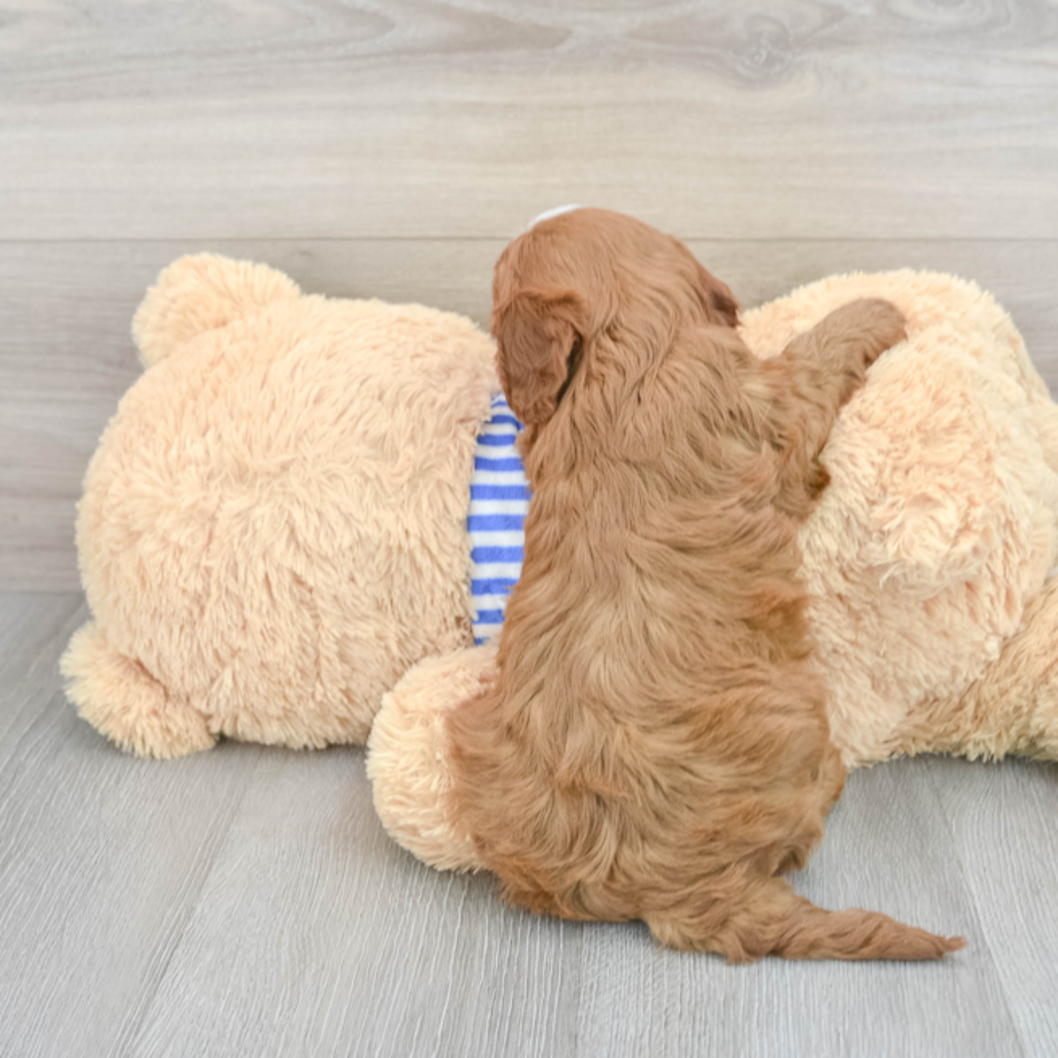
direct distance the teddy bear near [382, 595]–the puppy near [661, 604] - 0.152 m.
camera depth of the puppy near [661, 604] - 0.687 m.
